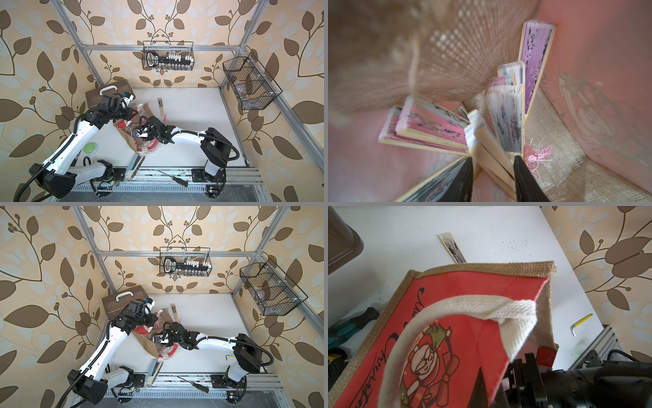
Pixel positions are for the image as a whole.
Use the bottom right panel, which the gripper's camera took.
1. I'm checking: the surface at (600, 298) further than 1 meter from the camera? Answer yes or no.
No
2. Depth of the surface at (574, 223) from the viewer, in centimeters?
Approximately 61.7 centimeters.
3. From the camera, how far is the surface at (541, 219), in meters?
0.648 meters, roughly.
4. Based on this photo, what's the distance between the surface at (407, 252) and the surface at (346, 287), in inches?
I'd say 5.8 inches.
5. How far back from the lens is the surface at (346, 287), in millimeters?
Roughly 265 millimeters.
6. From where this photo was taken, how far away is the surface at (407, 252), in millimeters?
Estimated at 335 millimeters.
